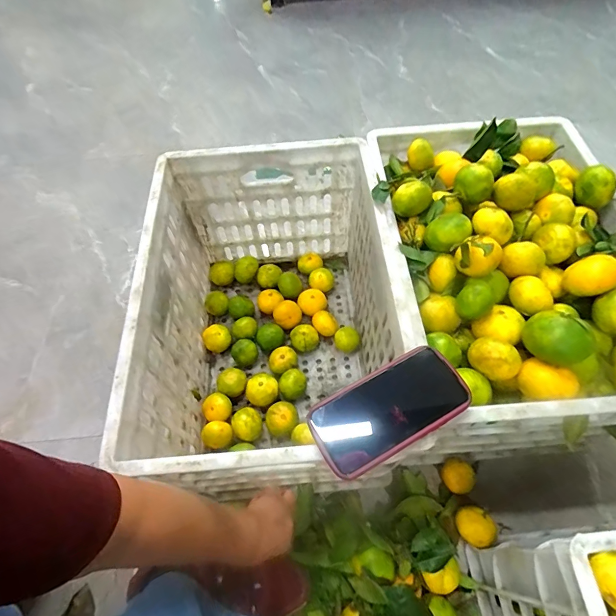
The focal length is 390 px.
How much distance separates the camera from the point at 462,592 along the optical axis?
574mm

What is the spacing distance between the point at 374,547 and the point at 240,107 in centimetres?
112.5

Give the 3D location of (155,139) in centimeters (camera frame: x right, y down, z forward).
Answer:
(-42.2, -46.5, 107.6)

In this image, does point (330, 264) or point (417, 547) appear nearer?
point (417, 547)

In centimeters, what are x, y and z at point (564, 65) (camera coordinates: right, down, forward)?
(77.9, -73.8, 118.4)

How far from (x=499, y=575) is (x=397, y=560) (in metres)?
0.133

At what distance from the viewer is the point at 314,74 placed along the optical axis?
123.9cm

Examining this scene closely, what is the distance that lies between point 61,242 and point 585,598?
108.8 centimetres

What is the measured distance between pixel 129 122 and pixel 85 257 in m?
0.469

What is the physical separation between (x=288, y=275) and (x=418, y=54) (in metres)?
0.930

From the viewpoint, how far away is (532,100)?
1.106 meters

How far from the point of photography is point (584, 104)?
107.4 centimetres

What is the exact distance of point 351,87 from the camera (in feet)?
3.772

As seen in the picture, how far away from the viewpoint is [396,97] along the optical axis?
1131 mm

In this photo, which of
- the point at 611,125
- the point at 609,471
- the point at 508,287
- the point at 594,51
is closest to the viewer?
the point at 508,287

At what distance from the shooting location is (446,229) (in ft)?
1.657

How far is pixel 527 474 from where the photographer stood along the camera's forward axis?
2.109 feet

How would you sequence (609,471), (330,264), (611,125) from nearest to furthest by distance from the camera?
(609,471) → (330,264) → (611,125)

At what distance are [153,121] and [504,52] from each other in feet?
3.671

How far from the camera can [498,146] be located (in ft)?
2.130

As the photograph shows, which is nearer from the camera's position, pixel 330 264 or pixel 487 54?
pixel 330 264

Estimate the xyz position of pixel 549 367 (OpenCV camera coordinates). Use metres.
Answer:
(0.272, 0.067, 0.439)

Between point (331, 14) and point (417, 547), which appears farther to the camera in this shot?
point (331, 14)
